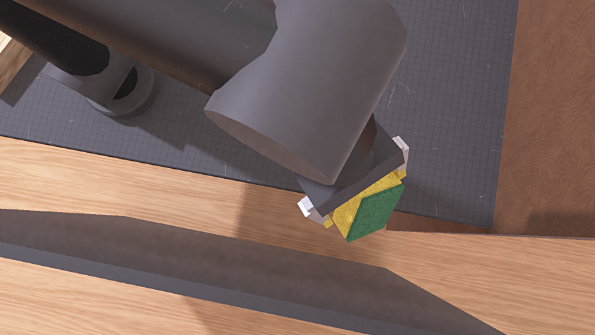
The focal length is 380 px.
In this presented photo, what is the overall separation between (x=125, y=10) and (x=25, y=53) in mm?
652

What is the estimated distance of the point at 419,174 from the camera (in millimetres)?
670

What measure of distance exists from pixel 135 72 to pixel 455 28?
1.911 ft

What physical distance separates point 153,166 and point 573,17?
4.950 feet

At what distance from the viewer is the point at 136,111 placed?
68.3 centimetres

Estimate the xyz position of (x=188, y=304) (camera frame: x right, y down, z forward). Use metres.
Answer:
(-0.438, 0.553, 1.551)

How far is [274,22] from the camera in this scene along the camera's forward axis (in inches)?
9.16

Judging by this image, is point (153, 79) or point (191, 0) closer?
point (191, 0)

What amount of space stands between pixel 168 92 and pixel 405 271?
120.5cm

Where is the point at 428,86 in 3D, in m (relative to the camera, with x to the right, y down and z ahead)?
(0.236, -0.145, 0.693)

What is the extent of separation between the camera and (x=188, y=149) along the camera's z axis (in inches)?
27.20

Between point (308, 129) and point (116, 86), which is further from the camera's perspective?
point (116, 86)

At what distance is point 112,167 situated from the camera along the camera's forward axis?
1.650m

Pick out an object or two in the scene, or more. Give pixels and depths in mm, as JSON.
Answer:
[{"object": "sponge", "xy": [368, 208], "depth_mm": 431}]

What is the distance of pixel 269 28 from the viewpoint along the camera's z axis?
23.0 cm

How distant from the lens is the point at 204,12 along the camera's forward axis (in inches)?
8.84

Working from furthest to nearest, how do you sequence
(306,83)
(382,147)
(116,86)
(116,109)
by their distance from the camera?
(116,109)
(116,86)
(382,147)
(306,83)

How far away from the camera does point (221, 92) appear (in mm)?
238
